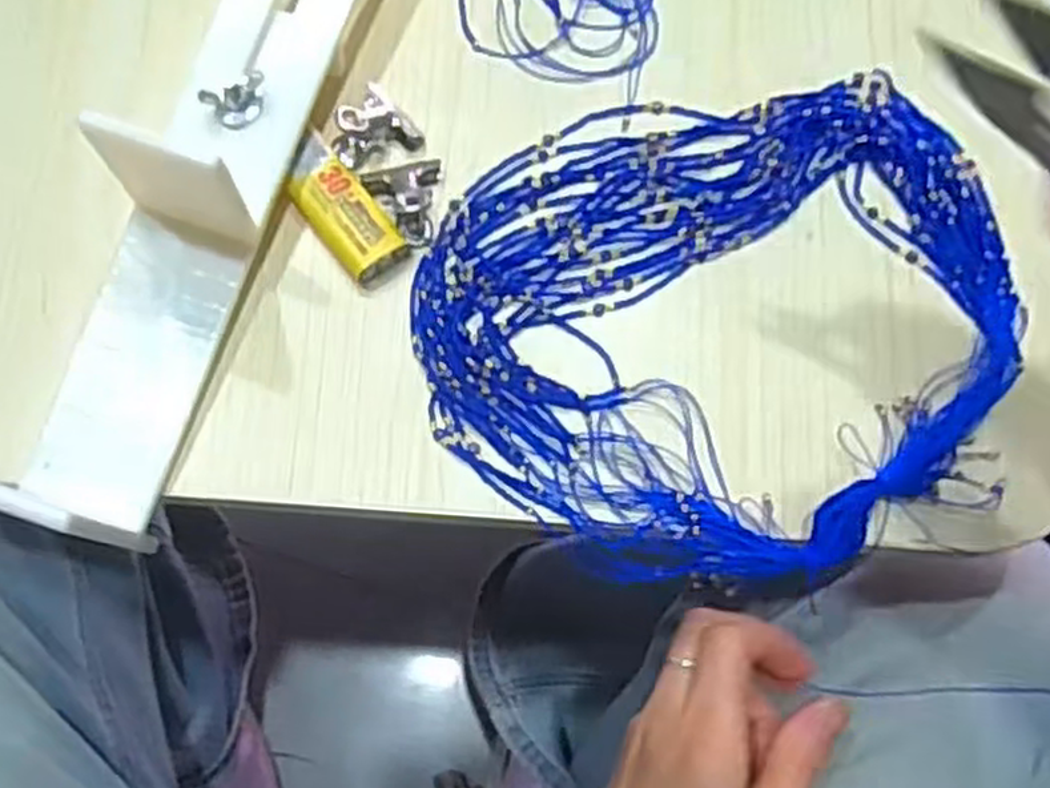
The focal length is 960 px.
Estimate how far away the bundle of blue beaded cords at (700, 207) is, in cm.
33.6
